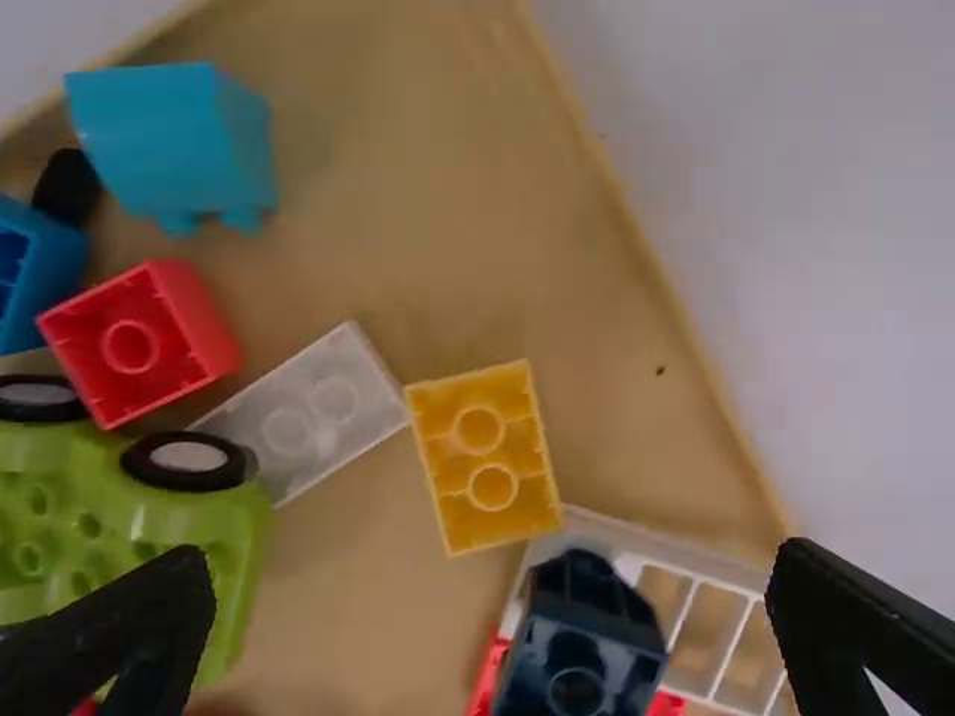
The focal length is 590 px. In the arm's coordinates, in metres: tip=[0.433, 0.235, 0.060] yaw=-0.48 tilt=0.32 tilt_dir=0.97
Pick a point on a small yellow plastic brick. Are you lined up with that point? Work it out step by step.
Small yellow plastic brick: pixel (485, 457)
Spot straight below the gripper: (484, 469)
Gap right in the picture ≈ 0.000 m
Gap up in the picture ≈ 0.003 m
Picture right, in the arm's axes = (cos(yaw), sin(yaw)) = (cos(-0.48), sin(-0.48)) = (0.887, -0.462)
Picture up, in the arm's axes = (-sin(yaw), cos(yaw)) = (0.462, 0.887)
Move = gap right × picture right + gap up × picture up = 0.000 × (0.887, -0.462) + 0.003 × (0.462, 0.887) = (0.001, 0.003) m
Target = tip + move = (0.433, 0.235) + (0.001, 0.003) = (0.434, 0.238) m
Length of the move = √(0.001² + 0.003²) = 0.003 m
Lined up (within 0.02 m)? 0.003 < 0.02, so yes
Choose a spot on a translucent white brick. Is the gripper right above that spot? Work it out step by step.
Translucent white brick: pixel (309, 409)
Spot straight below the gripper: (484, 469)
Gap right in the picture ≈ -0.048 m
Gap up in the picture ≈ 0.014 m
Picture right, in the arm's axes = (cos(yaw), sin(yaw)) = (cos(-0.48), sin(-0.48)) = (0.887, -0.462)
Picture up, in the arm's axes = (-sin(yaw), cos(yaw)) = (0.462, 0.887)
Move = gap right × picture right + gap up × picture up = -0.048 × (0.887, -0.462) + 0.014 × (0.462, 0.887) = (-0.036, 0.035) m
Target = tip + move = (0.433, 0.235) + (-0.036, 0.035) = (0.397, 0.270) m
Length of the move = √((-0.036)² + 0.035²) = 0.050 m
Lined up (within 0.02 m)? 0.050 ≥ 0.02, so no
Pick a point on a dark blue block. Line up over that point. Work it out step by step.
Dark blue block: pixel (579, 648)
Spot straight below the gripper: (484, 469)
Gap right in the picture ≈ 0.020 m
Gap up in the picture ≈ -0.034 m
Picture right, in the arm's axes = (cos(yaw), sin(yaw)) = (cos(-0.48), sin(-0.48)) = (0.887, -0.462)
Picture up, in the arm's axes = (-sin(yaw), cos(yaw)) = (0.462, 0.887)
Move = gap right × picture right + gap up × picture up = 0.020 × (0.887, -0.462) + (-0.034) × (0.462, 0.887) = (0.002, -0.039) m
Target = tip + move = (0.433, 0.235) + (0.002, -0.039) = (0.435, 0.196) m
Length of the move = √(0.002² + (-0.039)²) = 0.039 m
Already lined up (within 0.02 m)? 0.039 ≥ 0.02, so no
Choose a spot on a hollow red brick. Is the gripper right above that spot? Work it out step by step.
Hollow red brick: pixel (142, 343)
Spot straight below the gripper: (484, 469)
Gap right in the picture ≈ -0.088 m
Gap up in the picture ≈ 0.032 m
Picture right, in the arm's axes = (cos(yaw), sin(yaw)) = (cos(-0.48), sin(-0.48)) = (0.887, -0.462)
Picture up, in the arm's axes = (-sin(yaw), cos(yaw)) = (0.462, 0.887)
Move = gap right × picture right + gap up × picture up = -0.088 × (0.887, -0.462) + 0.032 × (0.462, 0.887) = (-0.063, 0.069) m
Target = tip + move = (0.433, 0.235) + (-0.063, 0.069) = (0.370, 0.304) m
Length of the move = √((-0.063)² + 0.069²) = 0.093 m
Lined up (within 0.02 m)? 0.093 ≥ 0.02, so no
